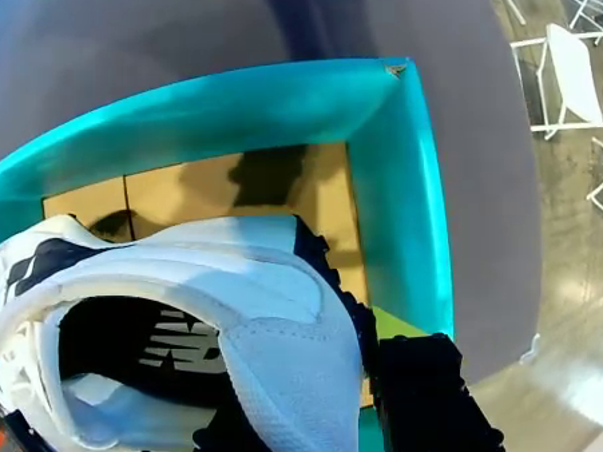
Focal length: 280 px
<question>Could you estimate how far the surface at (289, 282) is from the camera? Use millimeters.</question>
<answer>87 mm or so.</answer>
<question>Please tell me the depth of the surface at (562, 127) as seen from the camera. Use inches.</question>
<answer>28.1 in.</answer>
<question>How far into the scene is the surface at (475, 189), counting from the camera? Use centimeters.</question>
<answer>24.8 cm from the camera.</answer>
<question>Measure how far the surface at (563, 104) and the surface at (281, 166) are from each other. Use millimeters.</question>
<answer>1054 mm or so.</answer>
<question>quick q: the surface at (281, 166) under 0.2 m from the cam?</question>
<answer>No.</answer>
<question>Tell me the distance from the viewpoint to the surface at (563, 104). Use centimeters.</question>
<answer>It's roughly 59.9 cm from the lens.</answer>
